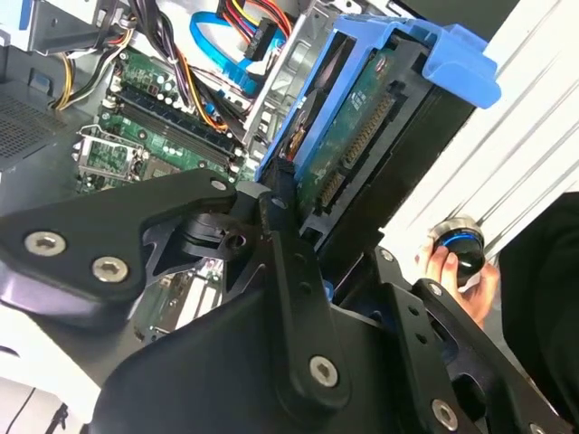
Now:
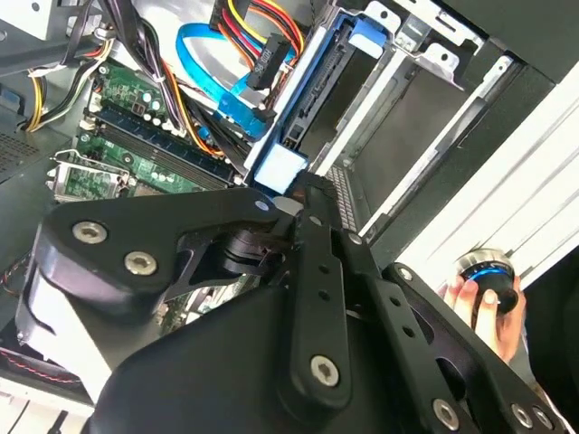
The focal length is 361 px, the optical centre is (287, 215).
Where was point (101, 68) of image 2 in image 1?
[122, 54]
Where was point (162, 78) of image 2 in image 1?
[175, 60]
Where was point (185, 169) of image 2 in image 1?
[193, 143]
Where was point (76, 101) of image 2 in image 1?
[98, 84]
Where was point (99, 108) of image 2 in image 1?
[119, 88]
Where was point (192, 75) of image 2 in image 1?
[203, 49]
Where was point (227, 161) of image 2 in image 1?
[229, 135]
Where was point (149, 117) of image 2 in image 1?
[162, 97]
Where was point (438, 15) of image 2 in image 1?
[387, 4]
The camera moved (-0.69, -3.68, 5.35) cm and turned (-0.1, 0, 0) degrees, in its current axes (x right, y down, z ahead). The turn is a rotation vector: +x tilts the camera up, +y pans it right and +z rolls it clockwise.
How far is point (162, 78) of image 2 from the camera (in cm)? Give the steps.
Same point in image 1: (175, 60)
Lens distortion: small
With the camera's turn undone = (175, 60) rotated by (0.1, 0, 0) degrees = (175, 59)
Shift in y = 59 - 78 = -19 px
Pixels from centre = 59 - 215 = -156 px
Depth = (focal length * move down - pixels from centre * move ahead) / shift = (361 * (-3.68) - (-156) * 5.35) / (-19) = (-1328.48 - (-834.6)) / (-19) = -493.88 / (-19) = 26.0 cm
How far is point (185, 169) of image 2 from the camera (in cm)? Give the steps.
Same point in image 1: (193, 143)
Lens distortion: small
With the camera's turn undone = (193, 143) rotated by (0.1, 0, 0) degrees = (193, 142)
Shift in y = 142 - 169 = -27 px
Pixels from centre = 142 - 215 = -73 px
Depth = (focal length * move down - pixels from centre * move ahead) / shift = (361 * (-3.68) - (-73) * 5.35) / (-27) = (-1328.48 - (-390.55)) / (-27) = -937.93 / (-27) = 34.7 cm
